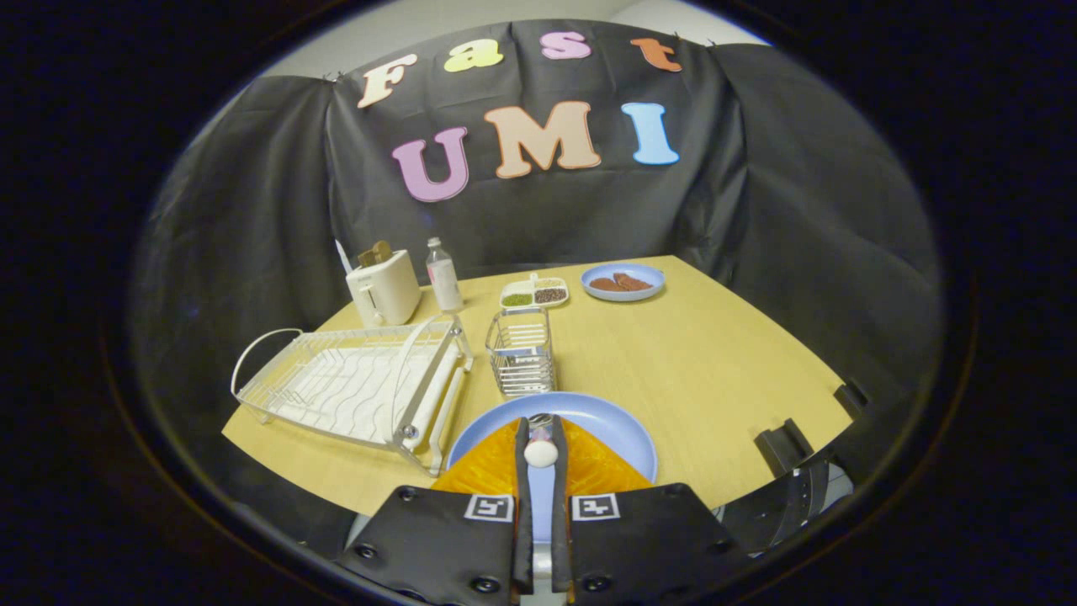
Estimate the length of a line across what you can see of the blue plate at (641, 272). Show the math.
Actual span ≈ 20.3 cm
Edge pixels: (581, 282), (664, 282)
Apparent span = 664 - 581 = 83 px
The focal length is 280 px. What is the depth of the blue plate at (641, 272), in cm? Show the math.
Distance from the camera = focal length * actual span / apparent span = 280 * 20.3 / 83 = 68.5 cm
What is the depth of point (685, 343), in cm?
41.3
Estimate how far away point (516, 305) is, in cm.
61.0
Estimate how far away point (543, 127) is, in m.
0.729
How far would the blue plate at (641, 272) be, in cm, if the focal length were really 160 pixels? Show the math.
Distance from the camera = focal length * actual span / apparent span = 160 * 20.3 / 83 = 39.1 cm
